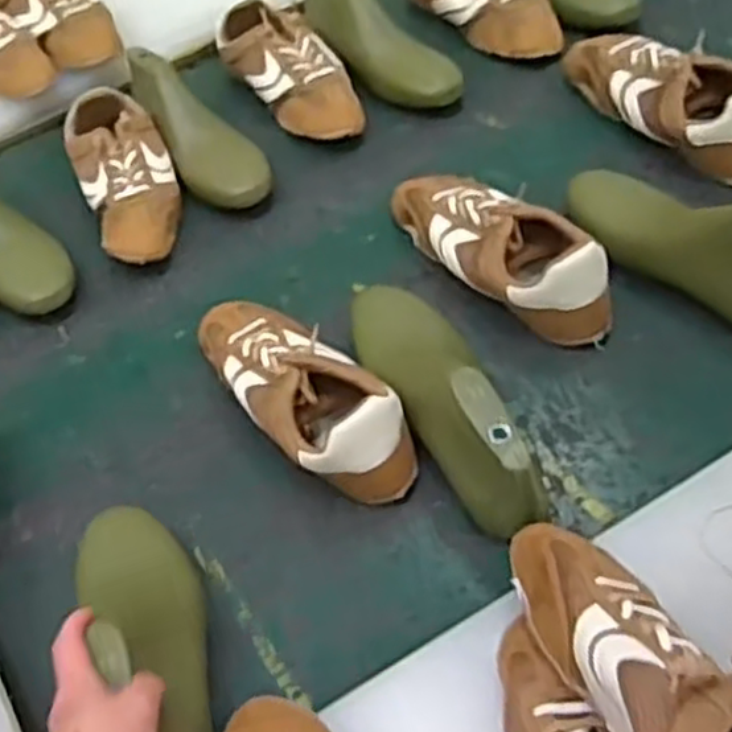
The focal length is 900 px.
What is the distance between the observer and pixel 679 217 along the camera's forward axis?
2.616 ft

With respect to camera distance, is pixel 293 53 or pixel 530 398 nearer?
pixel 530 398

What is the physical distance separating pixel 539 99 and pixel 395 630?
2.180ft

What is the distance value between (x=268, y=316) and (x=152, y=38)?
0.546 m

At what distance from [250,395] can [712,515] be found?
36.3 centimetres

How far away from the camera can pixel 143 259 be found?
0.927m

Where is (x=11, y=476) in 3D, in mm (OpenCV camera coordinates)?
(-314, 97, 767)

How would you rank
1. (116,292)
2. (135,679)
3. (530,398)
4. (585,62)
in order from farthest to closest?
(585,62) > (116,292) > (530,398) > (135,679)

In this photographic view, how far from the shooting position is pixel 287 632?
2.159 feet

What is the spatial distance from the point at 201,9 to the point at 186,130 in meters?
0.294

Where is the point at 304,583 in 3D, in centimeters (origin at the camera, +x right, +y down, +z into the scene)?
(-4.8, 17.0, 69.0)

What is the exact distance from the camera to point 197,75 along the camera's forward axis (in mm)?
1156

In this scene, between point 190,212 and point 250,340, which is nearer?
point 250,340

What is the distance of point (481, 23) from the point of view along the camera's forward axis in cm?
115.2

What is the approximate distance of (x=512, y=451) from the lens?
0.637 m

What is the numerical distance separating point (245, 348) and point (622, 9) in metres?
0.634

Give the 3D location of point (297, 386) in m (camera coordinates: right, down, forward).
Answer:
(-0.056, 0.017, 0.733)

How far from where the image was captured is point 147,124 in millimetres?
1009

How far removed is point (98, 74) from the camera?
3.692 ft

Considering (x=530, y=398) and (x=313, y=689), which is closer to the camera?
(x=313, y=689)

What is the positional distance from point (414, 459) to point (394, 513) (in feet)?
0.152

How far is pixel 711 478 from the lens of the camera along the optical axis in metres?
0.669

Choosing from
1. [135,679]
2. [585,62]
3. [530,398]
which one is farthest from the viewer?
[585,62]
